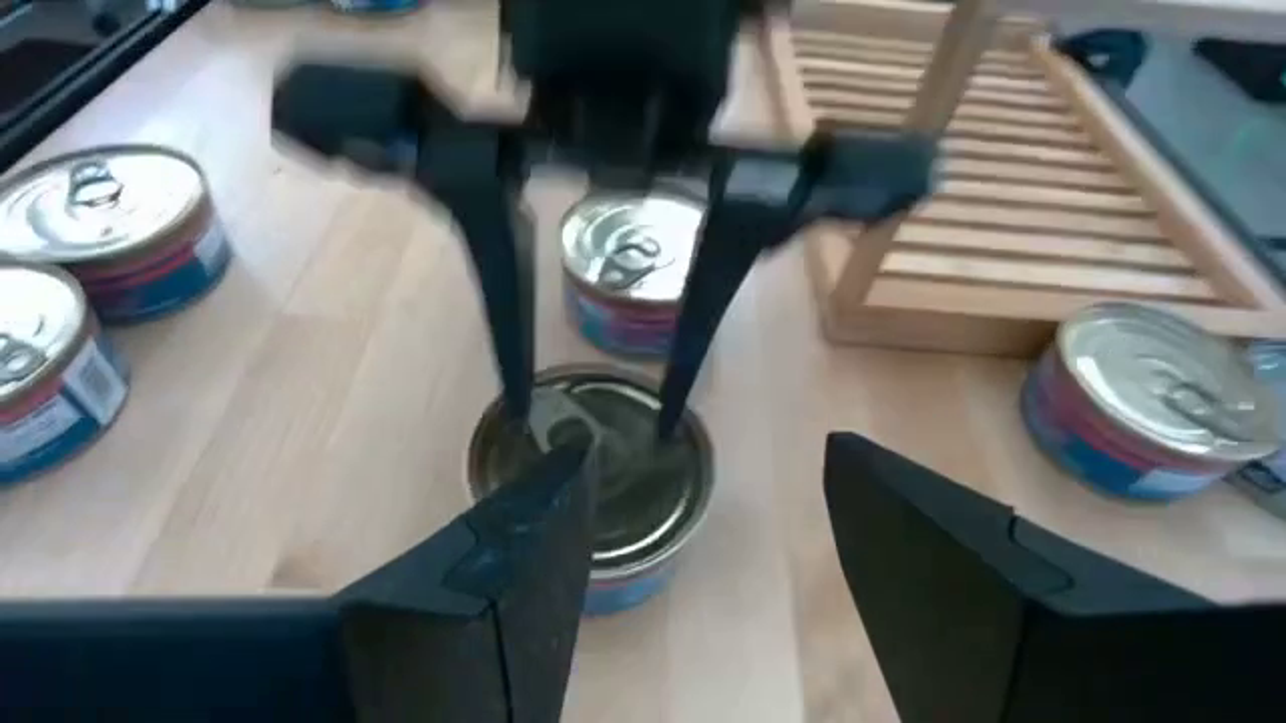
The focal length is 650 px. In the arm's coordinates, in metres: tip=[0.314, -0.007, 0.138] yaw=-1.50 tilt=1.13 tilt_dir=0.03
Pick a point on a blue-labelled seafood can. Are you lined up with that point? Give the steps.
Blue-labelled seafood can: at (65, 388)
Where the gripper would land if lowered vertically: (639, 714)
Gap right in the image ~ -0.216 m
Gap up in the image ~ 0.095 m
Image right, in the arm's axes = (cos(yaw), sin(yaw)) = (cos(-1.50), sin(-1.50)) = (0.071, -0.997)
Image up, in the arm's axes = (-sin(yaw), cos(yaw)) = (0.997, 0.071)
Move = gap right * image right + gap up * image up = -0.216 * (0.071, -0.997) + 0.095 * (0.997, 0.071) = (0.079, 0.222) m
Goal = tip + move = (0.314, -0.007) + (0.079, 0.222) = (0.393, 0.215) m
Length of the move = sqrt(0.079**2 + 0.222**2) = 0.236 m
Lined up (within 0.02 m)? 0.236 >= 0.02, so no
